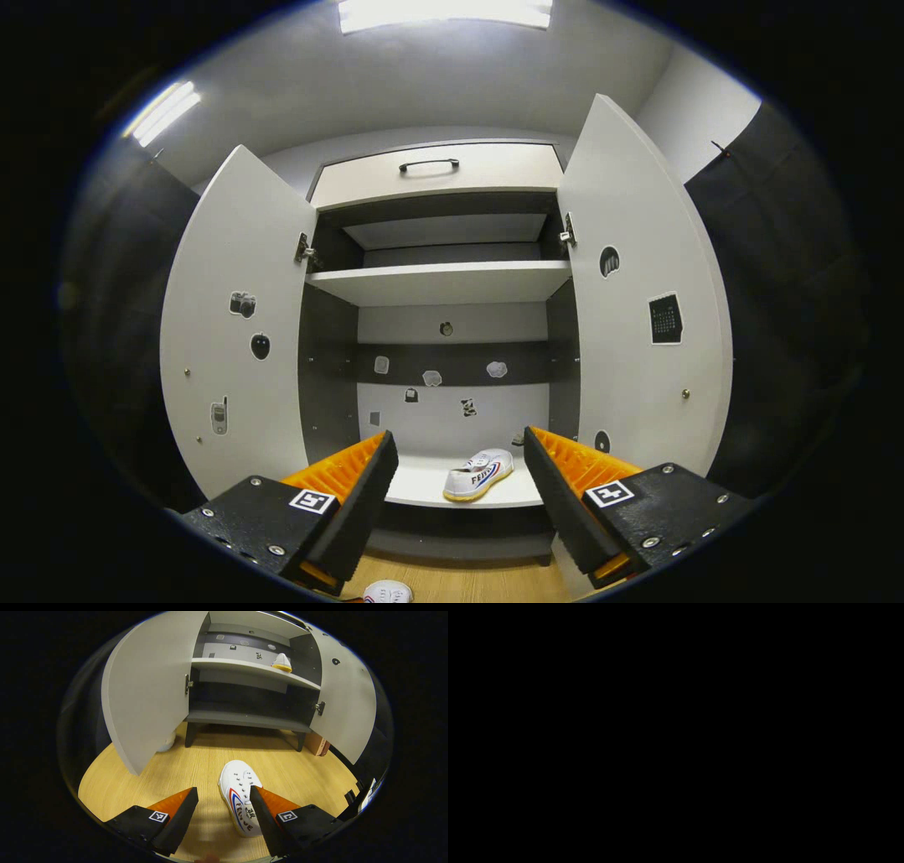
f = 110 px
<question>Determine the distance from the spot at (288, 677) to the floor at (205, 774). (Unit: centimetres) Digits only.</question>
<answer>44.6</answer>
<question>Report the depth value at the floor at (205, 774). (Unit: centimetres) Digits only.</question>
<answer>28.6</answer>
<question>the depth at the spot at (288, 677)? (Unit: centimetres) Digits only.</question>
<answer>28.3</answer>
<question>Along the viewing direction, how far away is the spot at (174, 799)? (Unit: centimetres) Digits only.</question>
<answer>10.0</answer>
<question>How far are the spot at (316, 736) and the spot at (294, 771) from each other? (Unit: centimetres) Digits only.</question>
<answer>25.7</answer>
